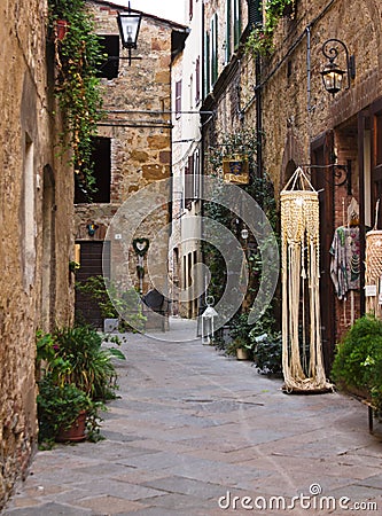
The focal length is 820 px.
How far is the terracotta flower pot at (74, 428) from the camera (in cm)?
610.5
